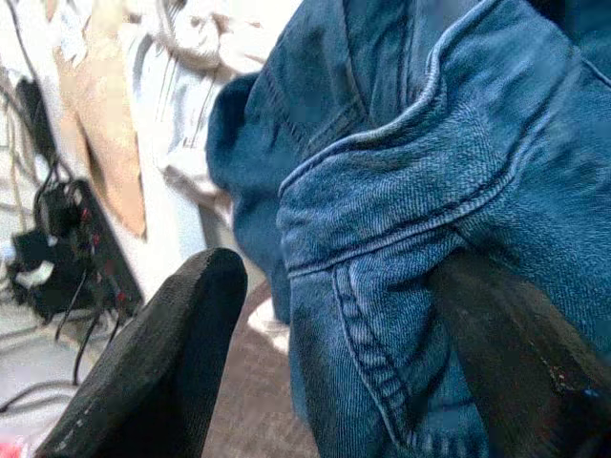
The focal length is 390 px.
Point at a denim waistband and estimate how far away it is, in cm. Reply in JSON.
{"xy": [393, 181], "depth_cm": 10.4}
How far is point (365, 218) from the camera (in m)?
0.107
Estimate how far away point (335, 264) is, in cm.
11.5
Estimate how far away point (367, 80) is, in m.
0.131
